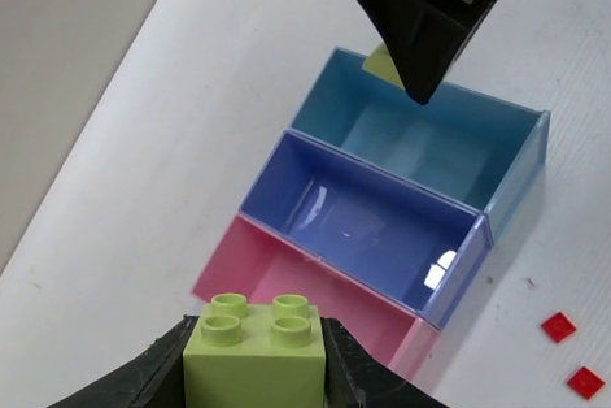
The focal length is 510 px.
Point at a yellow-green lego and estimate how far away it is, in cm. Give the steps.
Pixel: (253, 357)
Endpoints: (184, 360), (324, 363)
Apparent size = √((324 - 184)² + (363 - 360)²) = 140 px
Physical size ≈ 3.1 cm
Distance from the camera = focal length × physical size / apparent size = 510 × 3.1 / 140 = 11.3 cm
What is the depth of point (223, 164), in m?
0.504
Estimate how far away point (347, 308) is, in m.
0.412
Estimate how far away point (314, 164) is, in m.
0.427
